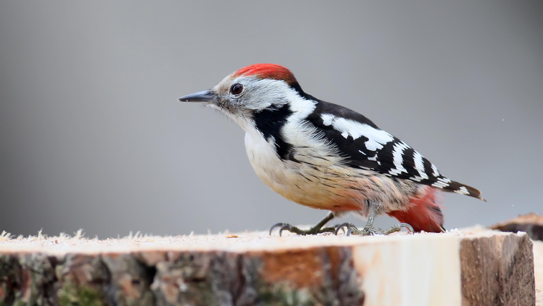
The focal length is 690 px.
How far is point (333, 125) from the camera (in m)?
0.390
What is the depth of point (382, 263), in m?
0.274
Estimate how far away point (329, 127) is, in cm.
38.8
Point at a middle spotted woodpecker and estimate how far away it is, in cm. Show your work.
Pixel: (328, 155)
Edge pixels: (192, 94), (441, 220)
Size in pixels = sqrt((441 - 192)**2 + (220 - 94)**2) = 279 px
Actual size ~ 15.8 cm
Distance from the camera = focal length * actual size / size in pixels = 690 * 15.8 / 279 = 39.1 cm
